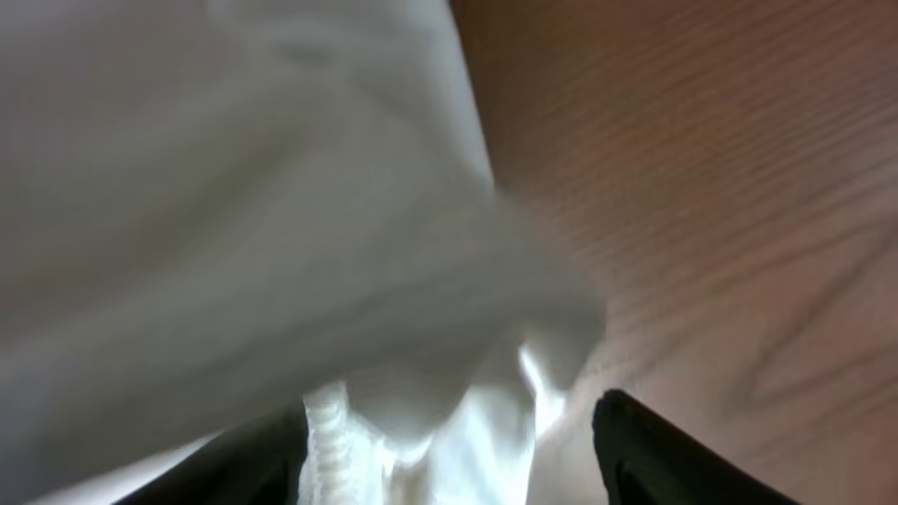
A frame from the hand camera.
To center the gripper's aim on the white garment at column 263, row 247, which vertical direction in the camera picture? up
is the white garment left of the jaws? Yes
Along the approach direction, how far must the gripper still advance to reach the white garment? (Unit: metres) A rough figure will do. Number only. 0.05
